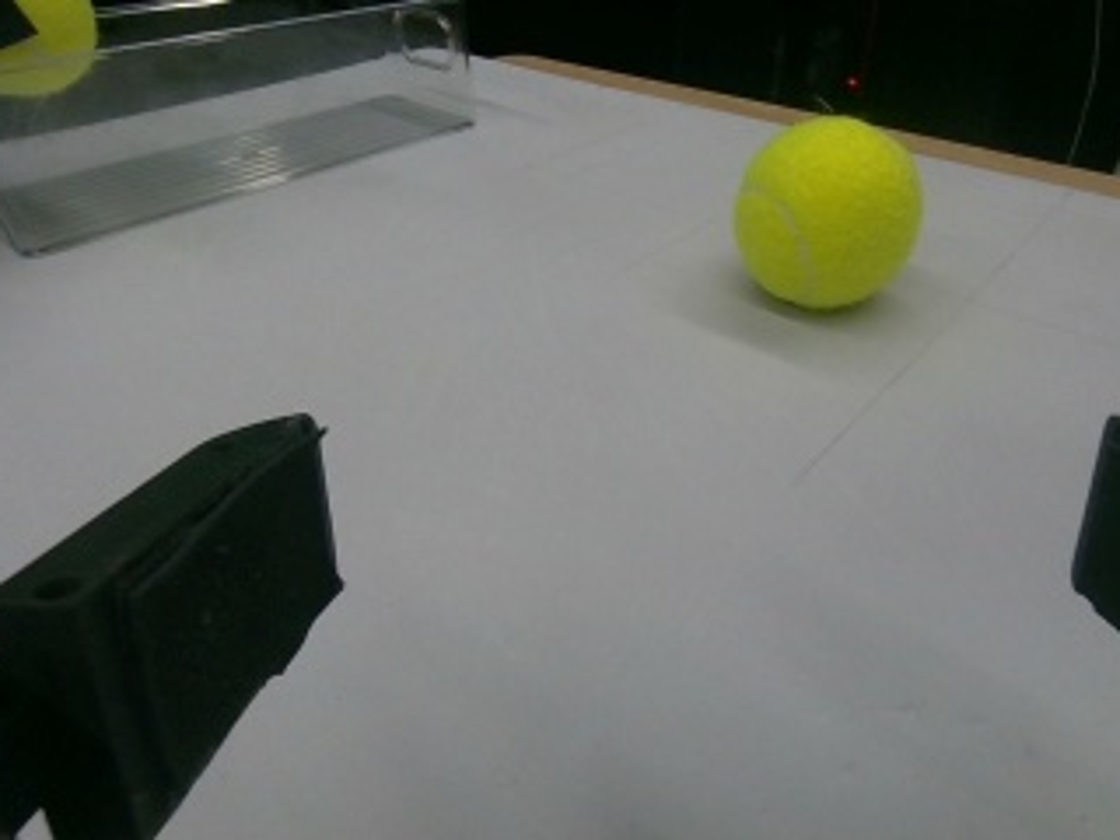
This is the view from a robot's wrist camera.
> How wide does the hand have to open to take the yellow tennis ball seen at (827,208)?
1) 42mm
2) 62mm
2)
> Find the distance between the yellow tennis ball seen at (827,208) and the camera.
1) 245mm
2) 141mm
1)
